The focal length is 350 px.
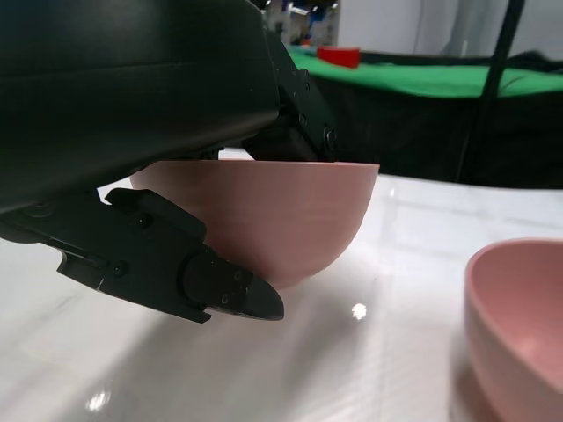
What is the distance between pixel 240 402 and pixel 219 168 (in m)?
0.11

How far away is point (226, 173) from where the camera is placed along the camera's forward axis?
0.11 m

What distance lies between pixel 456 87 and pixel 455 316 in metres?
0.59

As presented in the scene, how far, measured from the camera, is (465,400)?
16.0 cm

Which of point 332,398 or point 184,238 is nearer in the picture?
point 184,238

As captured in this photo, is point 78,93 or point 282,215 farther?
point 282,215

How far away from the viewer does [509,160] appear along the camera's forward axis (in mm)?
677

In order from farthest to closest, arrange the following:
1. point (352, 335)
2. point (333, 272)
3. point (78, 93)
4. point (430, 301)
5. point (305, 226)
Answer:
point (333, 272) → point (430, 301) → point (352, 335) → point (305, 226) → point (78, 93)

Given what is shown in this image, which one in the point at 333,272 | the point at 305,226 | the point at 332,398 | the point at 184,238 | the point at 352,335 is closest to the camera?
the point at 184,238

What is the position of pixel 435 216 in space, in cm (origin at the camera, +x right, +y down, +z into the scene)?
(15.2, 0.6, 35.5)

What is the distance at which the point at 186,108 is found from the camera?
6.8cm

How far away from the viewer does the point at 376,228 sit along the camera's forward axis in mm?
327

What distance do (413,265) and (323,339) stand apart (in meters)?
0.11

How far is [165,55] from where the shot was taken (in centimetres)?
6.4

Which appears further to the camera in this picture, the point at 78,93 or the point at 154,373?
the point at 154,373

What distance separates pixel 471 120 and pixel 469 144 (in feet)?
0.15

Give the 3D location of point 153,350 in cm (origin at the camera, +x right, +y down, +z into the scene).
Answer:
(-6.9, 7.2, 18.0)

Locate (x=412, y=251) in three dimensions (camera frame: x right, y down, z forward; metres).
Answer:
(0.105, 0.033, 0.289)

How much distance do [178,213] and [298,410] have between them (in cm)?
11.0

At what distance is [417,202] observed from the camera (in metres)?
0.39

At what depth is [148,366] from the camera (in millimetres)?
171

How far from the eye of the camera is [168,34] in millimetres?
64
